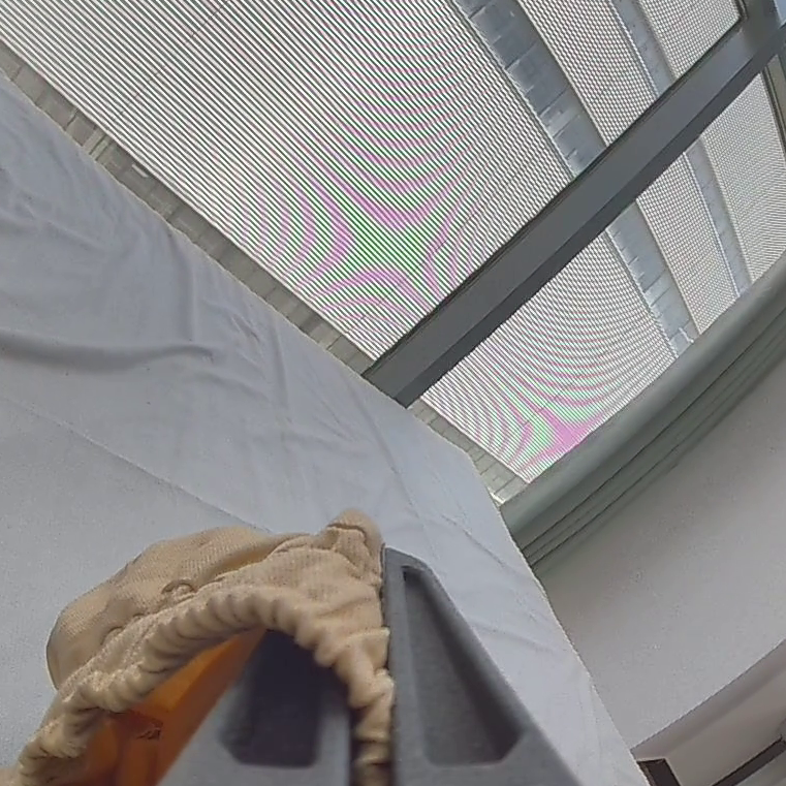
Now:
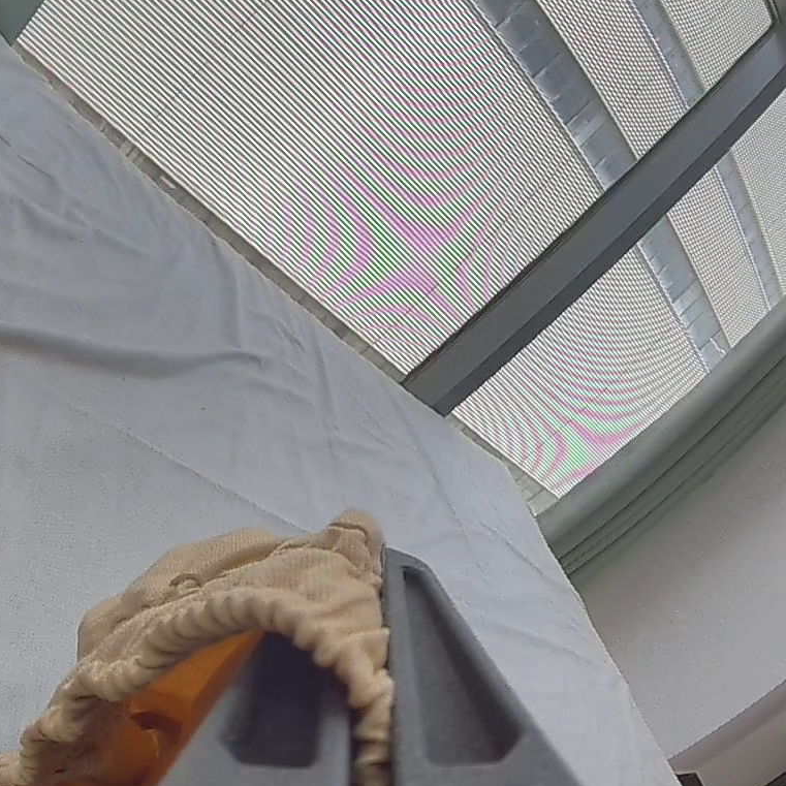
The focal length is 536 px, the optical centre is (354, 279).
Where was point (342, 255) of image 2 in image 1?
[306, 244]
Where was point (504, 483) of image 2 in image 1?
[466, 474]
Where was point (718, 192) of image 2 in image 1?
[688, 182]
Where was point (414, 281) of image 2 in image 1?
[380, 270]
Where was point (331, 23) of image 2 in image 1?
[295, 10]
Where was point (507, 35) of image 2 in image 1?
[475, 24]
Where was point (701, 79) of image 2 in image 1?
[672, 71]
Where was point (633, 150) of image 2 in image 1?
[604, 139]
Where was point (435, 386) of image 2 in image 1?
[398, 376]
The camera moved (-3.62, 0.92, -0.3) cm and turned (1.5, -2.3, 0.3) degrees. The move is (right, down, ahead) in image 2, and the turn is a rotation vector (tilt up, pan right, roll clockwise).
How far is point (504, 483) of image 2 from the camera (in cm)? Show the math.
In image 1: (466, 474)
Lens distortion: too large to triangulate
Depth ≈ 142.4 cm
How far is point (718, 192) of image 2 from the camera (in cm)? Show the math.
In image 1: (688, 182)
Lens distortion: too large to triangulate
Depth ≈ 145.3 cm
